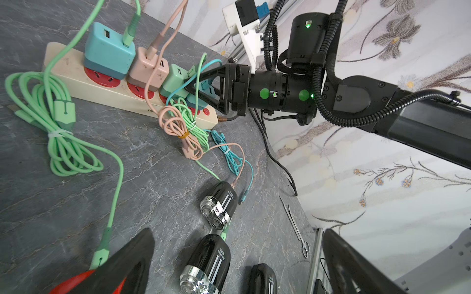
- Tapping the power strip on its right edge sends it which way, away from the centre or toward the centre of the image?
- Away from the centre
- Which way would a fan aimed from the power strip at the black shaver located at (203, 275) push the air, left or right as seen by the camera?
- Right
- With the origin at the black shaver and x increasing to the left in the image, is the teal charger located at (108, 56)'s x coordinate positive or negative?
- Positive
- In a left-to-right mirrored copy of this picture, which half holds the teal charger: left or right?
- Right
